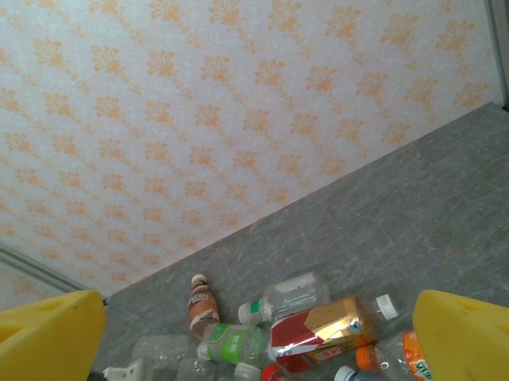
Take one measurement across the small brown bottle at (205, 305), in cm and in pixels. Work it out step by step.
Physical size ≈ 5.5 cm
Endpoints: (189, 307), (216, 305)
Size in the image = √((216 − 189)² + (307 − 305)²) = 27 px
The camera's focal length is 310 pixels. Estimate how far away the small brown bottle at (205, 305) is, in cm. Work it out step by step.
Depth = focal length × physical size ÷ size in the image = 310 × 5.5 ÷ 27 = 63.1 cm
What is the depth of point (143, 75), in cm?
55.1
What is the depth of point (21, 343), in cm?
6.3
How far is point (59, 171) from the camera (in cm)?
68.6
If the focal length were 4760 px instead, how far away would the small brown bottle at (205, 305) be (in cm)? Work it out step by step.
Depth = focal length × physical size ÷ size in the image = 4760 × 5.5 ÷ 27 = 969.6 cm
